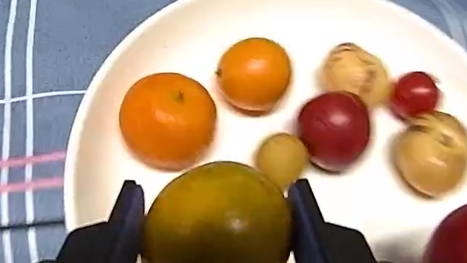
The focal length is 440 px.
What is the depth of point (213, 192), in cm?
10.5
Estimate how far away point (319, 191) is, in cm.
21.4
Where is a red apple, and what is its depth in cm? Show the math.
Pixel: (335, 118)
Endpoints: (319, 95), (353, 162)
Apparent size = sqrt((353 - 319)^2 + (162 - 95)^2) = 75 px
Physical size ≈ 3.6 cm
Distance from the camera = focal length * physical size / apparent size = 440 * 3.6 / 75 = 21.1 cm
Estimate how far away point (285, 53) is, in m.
0.222
